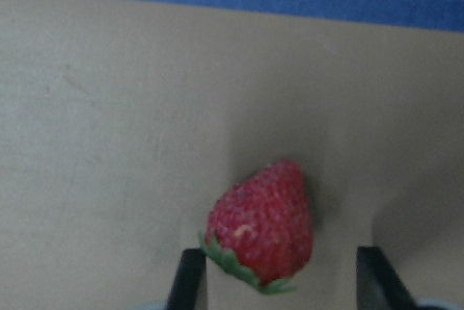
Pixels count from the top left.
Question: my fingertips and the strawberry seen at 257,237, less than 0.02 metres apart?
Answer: Nope.

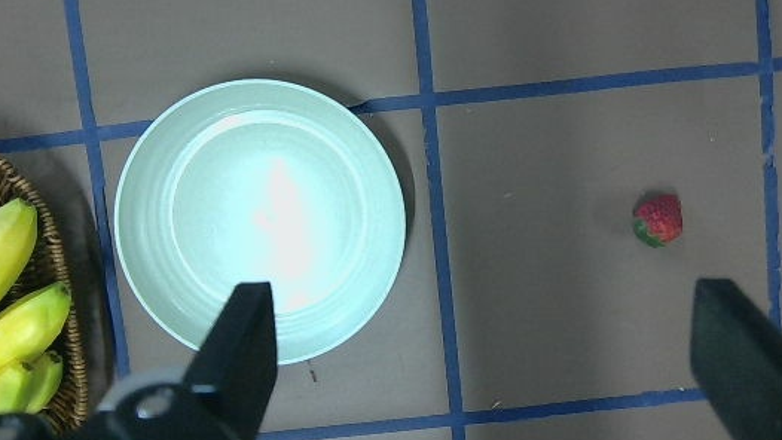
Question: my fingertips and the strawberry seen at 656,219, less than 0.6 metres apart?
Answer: Yep.

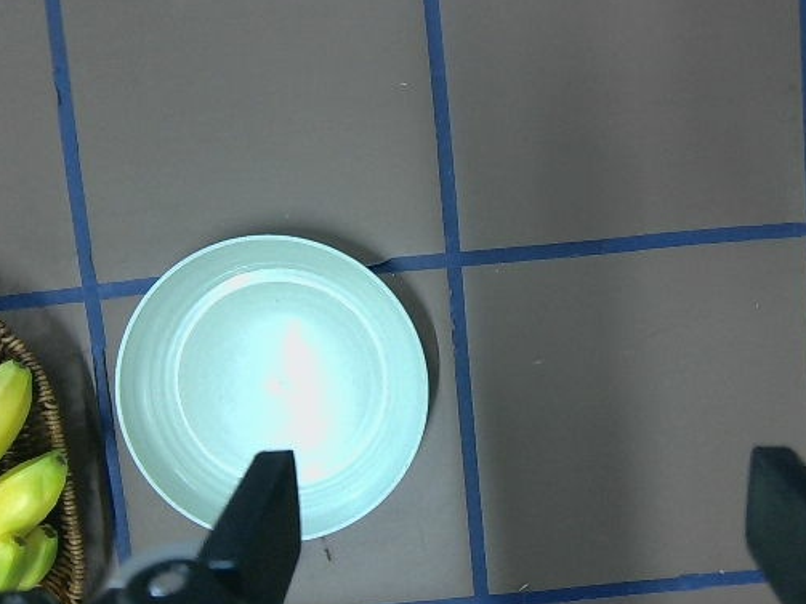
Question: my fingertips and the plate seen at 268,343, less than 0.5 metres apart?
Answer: Yep.

